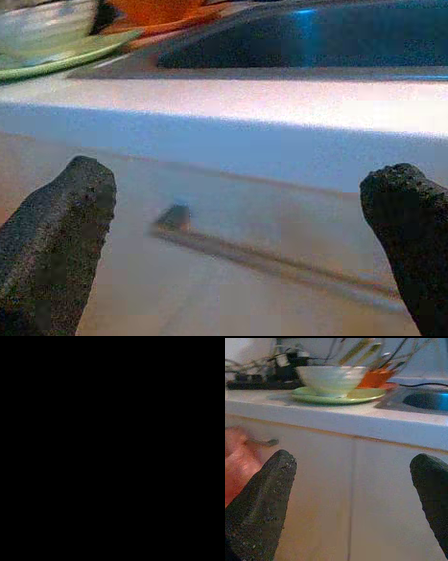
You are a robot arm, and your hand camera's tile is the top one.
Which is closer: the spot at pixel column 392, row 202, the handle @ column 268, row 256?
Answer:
The spot at pixel column 392, row 202
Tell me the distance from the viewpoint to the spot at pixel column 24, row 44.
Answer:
17.2 in
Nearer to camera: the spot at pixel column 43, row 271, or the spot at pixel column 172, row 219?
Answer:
The spot at pixel column 43, row 271
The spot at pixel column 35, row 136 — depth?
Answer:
13.1 in
